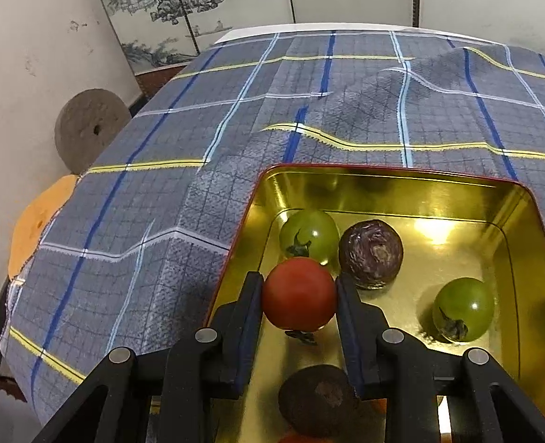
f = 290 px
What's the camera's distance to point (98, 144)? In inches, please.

49.4 inches

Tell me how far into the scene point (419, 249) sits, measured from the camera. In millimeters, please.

174 millimeters

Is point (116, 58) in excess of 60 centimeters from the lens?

yes

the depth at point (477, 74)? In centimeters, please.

27.8 centimeters

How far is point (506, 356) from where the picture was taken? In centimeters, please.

11.8 centimeters

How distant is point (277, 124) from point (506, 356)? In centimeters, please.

24.0 centimeters

